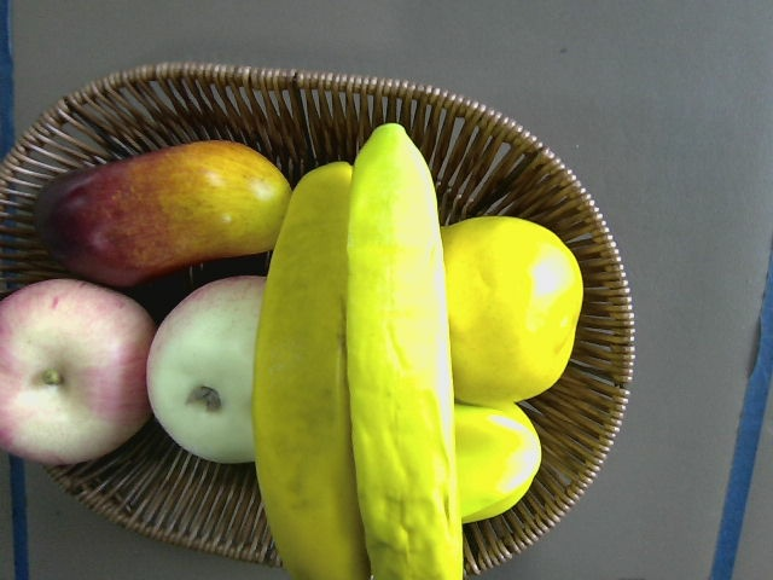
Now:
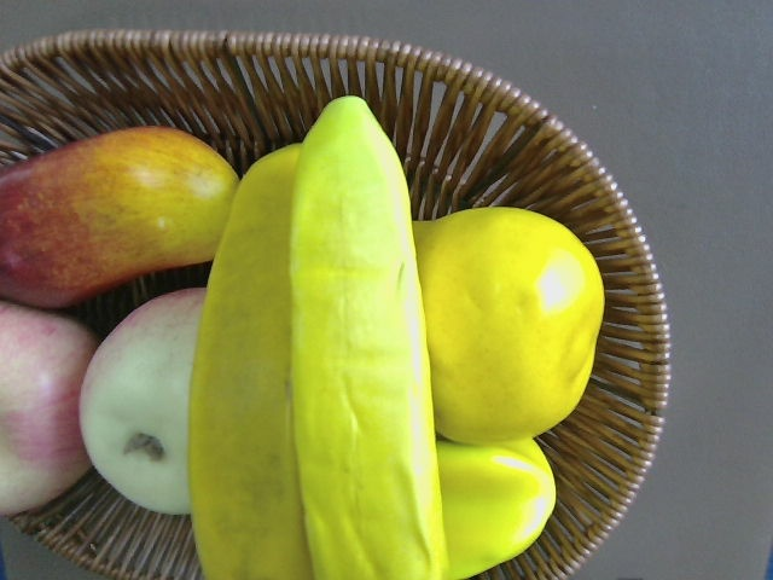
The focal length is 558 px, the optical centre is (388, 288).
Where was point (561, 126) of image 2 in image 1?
[552, 155]
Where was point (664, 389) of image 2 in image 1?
[630, 366]
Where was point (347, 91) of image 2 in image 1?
[384, 121]
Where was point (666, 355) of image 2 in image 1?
[631, 339]
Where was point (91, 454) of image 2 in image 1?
[154, 406]
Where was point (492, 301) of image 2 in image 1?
[498, 281]
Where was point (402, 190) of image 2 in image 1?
[433, 193]
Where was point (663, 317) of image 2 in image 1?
[629, 307]
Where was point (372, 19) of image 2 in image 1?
[403, 69]
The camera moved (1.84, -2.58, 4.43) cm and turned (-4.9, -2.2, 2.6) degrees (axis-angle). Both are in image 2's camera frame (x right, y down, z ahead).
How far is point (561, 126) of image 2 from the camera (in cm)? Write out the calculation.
Match in image 1: (552, 155)
Lens distortion: small
Without the rotation = (552, 155) rotated by (4.9, 2.2, -2.6) degrees = (572, 93)
Shift in y = 93 - 126 = -33 px
Pixels from centre = 93 - 288 = -195 px
Depth = (focal length · move down - pixels from centre · move ahead) / shift = (558 · (-2.58) - (-195) · 4.43) / (-33) = (-1439.64 - (-863.85)) / (-33) = -575.79 / (-33) = 17.4 cm
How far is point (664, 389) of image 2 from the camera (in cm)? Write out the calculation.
Match in image 1: (630, 366)
Lens distortion: small
Without the rotation = (630, 366) rotated by (4.9, 2.2, -2.6) degrees = (656, 307)
Shift in y = 307 - 389 = -82 px
Pixels from centre = 307 - 288 = 19 px
Depth = (focal length · move down - pixels from centre · move ahead) / shift = (558 · (-2.58) - 19 · 4.43) / (-82) = (-1439.64 - 84.17) / (-82) = -1523.81 / (-82) = 18.6 cm
